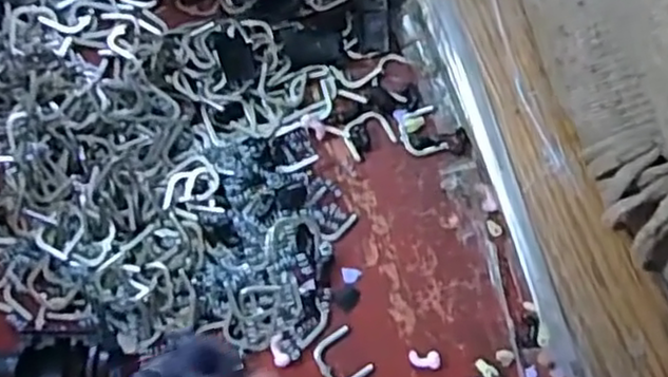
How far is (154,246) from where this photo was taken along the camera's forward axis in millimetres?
260

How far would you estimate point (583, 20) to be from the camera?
238 mm

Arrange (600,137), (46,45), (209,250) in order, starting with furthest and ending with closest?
(46,45)
(209,250)
(600,137)

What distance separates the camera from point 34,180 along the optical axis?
0.882 feet

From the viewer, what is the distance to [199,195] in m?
0.261

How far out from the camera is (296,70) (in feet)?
0.931

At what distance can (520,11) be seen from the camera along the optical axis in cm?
27.6

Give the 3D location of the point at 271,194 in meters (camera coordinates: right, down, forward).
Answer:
(-0.023, 0.002, 0.268)

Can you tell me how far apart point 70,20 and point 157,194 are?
86mm

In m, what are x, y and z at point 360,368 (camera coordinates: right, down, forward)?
(0.009, 0.064, 0.255)

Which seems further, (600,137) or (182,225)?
(182,225)

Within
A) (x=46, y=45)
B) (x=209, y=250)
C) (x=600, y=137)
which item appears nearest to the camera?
(x=600, y=137)

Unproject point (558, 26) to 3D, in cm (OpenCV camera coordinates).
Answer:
(7.9, -5.7, 24.6)

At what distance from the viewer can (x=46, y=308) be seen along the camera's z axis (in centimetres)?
26.3

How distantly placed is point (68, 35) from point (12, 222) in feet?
0.256

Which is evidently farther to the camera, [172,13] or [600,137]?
[172,13]

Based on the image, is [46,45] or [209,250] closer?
[209,250]

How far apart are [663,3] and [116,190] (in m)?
0.192

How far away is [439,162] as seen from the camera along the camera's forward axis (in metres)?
0.276

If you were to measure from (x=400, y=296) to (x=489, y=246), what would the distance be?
3.8 cm

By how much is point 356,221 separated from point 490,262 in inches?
2.06

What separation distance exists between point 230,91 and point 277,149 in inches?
1.14

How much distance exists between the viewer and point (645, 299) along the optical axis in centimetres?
24.4
